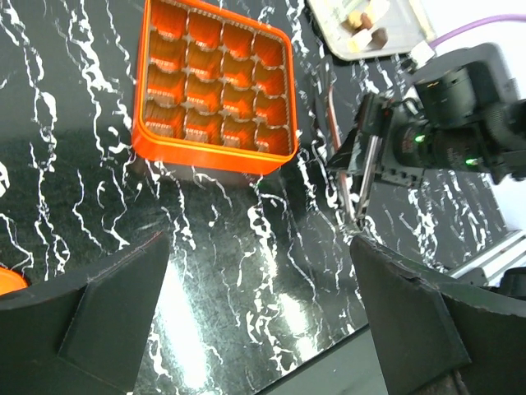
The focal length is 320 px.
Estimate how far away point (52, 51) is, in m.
0.341
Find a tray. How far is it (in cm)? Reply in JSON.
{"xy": [406, 24], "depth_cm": 68.0}
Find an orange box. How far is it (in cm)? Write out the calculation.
Position in the image: (216, 95)
Edge pixels: (137, 79), (295, 93)
Size in pixels = √((295 − 137)² + (93 − 79)²) = 159 px
Real size ≈ 18.6 cm
Distance from the camera = focal length × real size / size in pixels = 320 × 18.6 / 159 = 37.4 cm
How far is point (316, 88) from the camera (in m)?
0.510
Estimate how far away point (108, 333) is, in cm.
9.0
